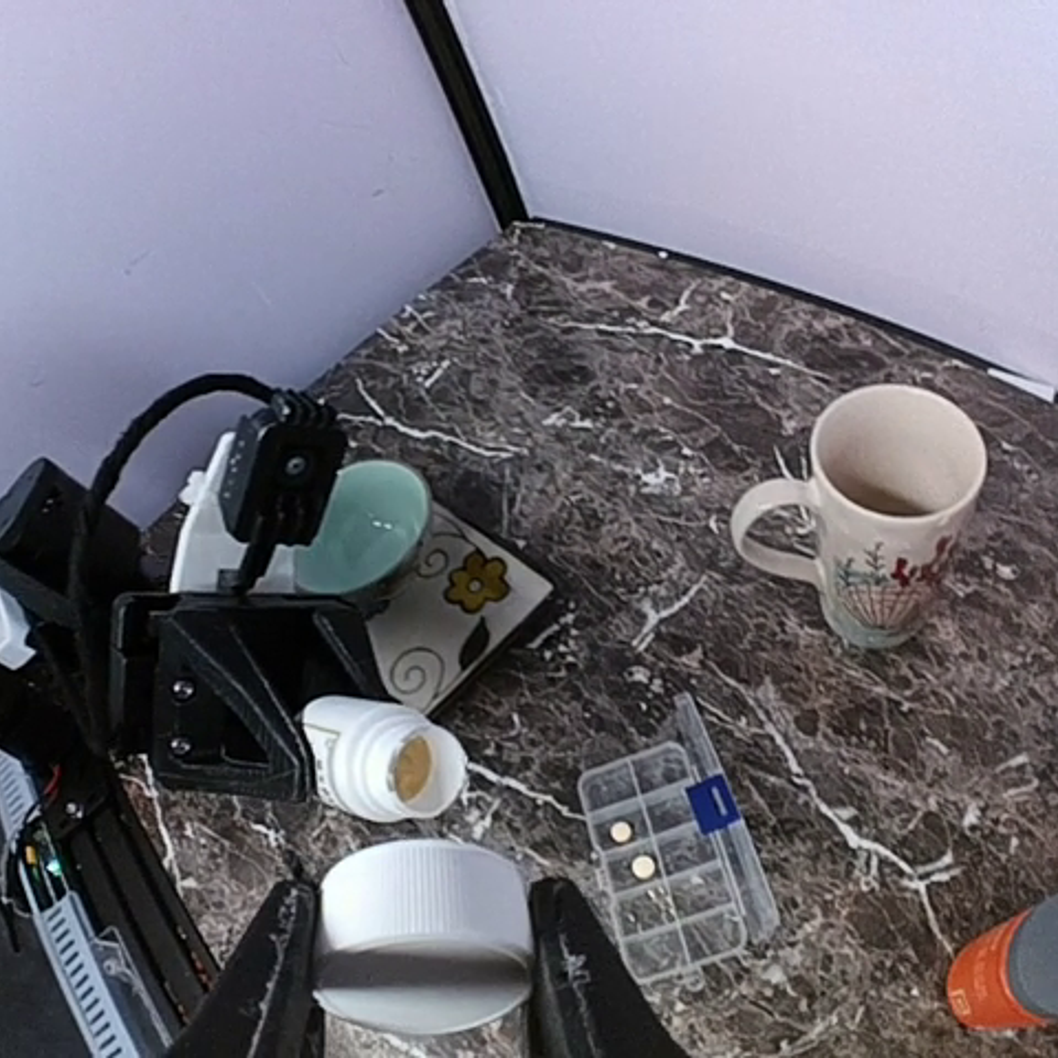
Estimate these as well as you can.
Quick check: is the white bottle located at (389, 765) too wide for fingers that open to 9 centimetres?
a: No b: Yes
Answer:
a
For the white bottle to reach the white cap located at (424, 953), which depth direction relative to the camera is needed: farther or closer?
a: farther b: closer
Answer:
b
